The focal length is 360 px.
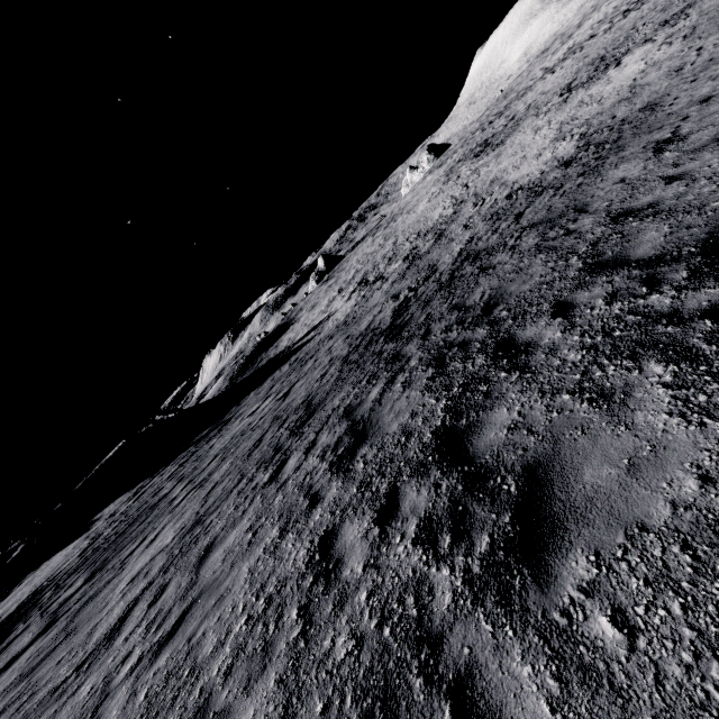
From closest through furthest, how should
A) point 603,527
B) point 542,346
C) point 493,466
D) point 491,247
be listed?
point 603,527 < point 493,466 < point 542,346 < point 491,247

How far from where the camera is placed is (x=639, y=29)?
938 inches

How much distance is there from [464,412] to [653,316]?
2514 mm

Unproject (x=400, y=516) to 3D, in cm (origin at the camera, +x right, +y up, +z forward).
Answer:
(49, -187, 430)

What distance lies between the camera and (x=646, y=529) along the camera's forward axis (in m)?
2.46

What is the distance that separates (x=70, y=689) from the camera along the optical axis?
21.0ft

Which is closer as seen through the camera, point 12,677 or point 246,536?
point 246,536

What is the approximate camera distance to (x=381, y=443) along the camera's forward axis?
20.3 ft

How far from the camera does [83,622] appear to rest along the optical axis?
8789 millimetres

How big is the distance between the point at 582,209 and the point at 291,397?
11694 mm

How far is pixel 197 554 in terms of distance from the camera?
7.65 meters

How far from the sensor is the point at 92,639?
7.63 meters

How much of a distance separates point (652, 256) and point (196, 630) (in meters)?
8.62

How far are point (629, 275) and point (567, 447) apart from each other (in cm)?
336

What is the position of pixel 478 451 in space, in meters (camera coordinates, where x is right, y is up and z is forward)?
(1.43, -1.10, 4.33)

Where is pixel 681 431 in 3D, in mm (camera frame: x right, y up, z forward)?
(2558, -576, 2857)

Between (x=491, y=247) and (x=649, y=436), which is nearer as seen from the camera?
(x=649, y=436)

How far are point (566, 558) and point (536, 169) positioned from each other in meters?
20.3

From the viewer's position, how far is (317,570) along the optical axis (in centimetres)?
452

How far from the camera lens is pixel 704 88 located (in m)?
10.2

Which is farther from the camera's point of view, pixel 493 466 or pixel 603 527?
pixel 493 466

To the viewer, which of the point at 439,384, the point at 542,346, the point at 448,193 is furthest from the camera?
the point at 448,193

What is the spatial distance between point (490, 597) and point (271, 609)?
300 centimetres
